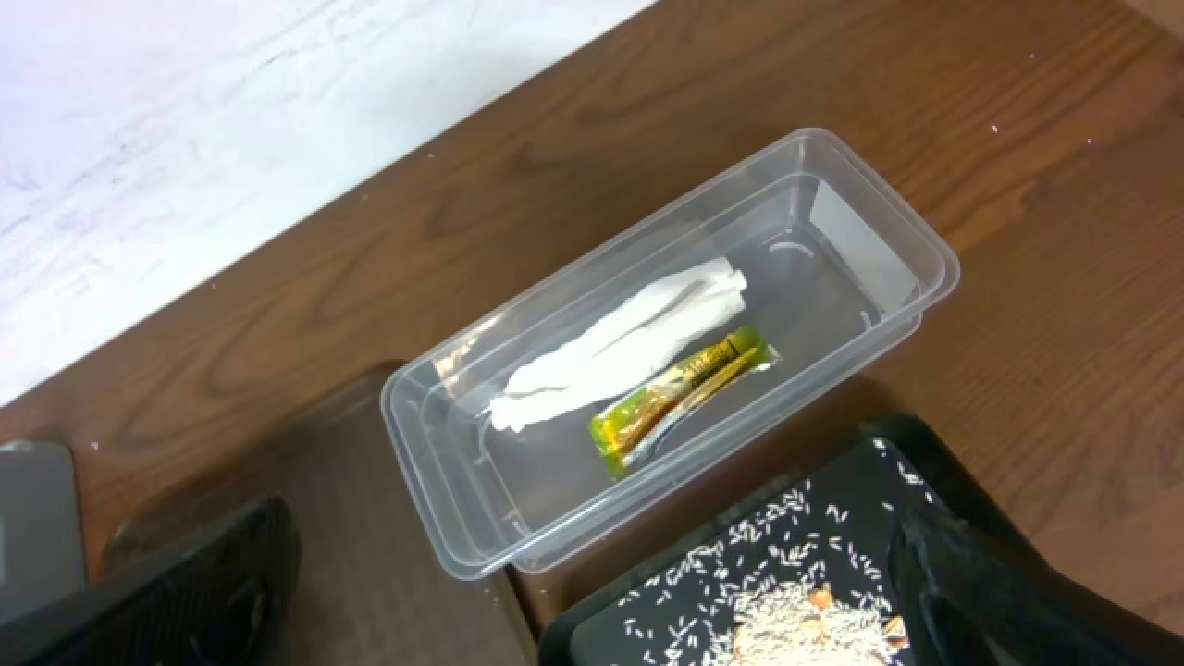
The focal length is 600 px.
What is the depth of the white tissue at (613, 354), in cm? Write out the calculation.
True span ≈ 19.8 cm
Edges: (499, 428), (740, 272)
Span in pixels = √((740 − 499)² + (428 − 272)²) = 287 px
Depth = focal length × true span / span in pixels = 600 × 19.8 / 287 = 41.4 cm
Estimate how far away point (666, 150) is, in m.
0.500
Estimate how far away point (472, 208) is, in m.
0.520
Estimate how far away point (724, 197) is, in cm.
38.7
